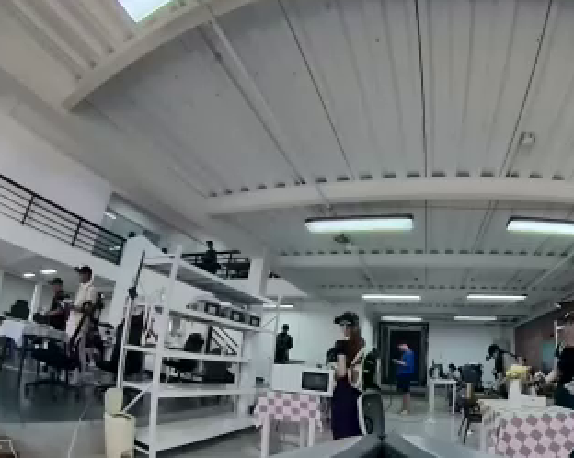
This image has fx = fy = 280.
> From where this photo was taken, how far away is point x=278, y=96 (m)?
2.16 m
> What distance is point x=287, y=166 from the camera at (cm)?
291 cm
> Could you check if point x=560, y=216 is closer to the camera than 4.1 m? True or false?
True
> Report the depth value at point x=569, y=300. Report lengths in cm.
329 cm
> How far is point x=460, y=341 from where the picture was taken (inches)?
182 in
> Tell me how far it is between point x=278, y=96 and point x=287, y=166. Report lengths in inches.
33 in
